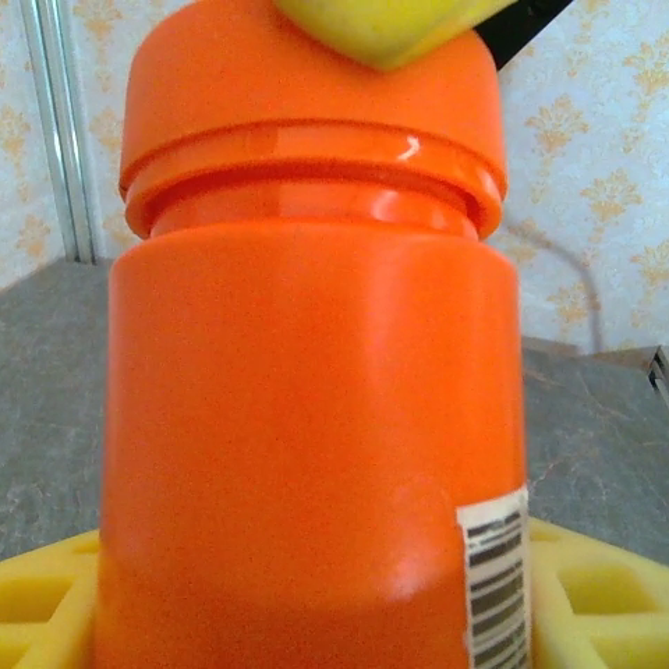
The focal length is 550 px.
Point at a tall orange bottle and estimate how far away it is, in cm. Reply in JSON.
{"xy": [315, 470], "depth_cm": 4.8}
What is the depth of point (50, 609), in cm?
6.9
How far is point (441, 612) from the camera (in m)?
0.049
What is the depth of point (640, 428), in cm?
49.1
